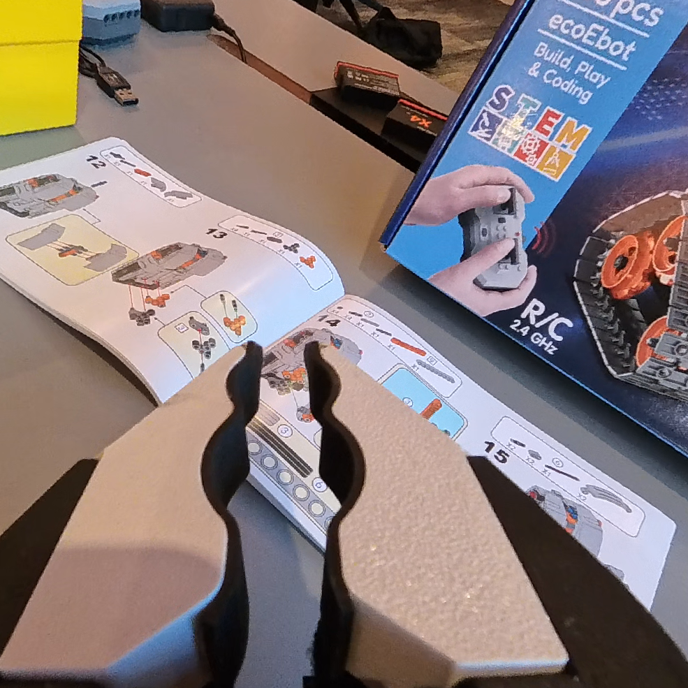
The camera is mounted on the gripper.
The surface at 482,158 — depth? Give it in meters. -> approx. 0.278 m
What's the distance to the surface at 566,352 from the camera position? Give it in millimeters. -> approx. 269 mm
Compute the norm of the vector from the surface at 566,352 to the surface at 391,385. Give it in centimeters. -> approx. 8.3 cm
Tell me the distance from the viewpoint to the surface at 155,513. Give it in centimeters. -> approx. 8.0 cm
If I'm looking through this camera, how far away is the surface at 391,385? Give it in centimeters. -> approx. 25.5 cm
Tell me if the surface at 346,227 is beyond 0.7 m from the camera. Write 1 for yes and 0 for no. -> 0
